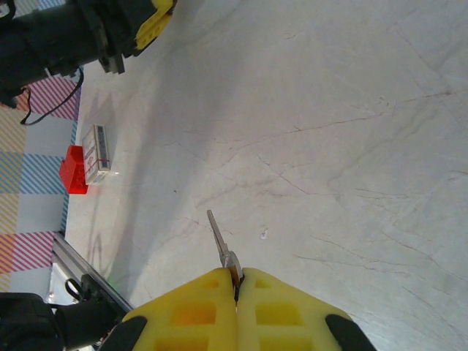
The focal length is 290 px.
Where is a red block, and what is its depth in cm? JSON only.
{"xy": [72, 167], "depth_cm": 51.2}
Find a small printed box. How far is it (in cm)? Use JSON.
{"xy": [95, 144], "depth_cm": 47.3}
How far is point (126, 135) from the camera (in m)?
0.44
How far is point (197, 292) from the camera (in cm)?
7.5
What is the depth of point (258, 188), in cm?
25.4
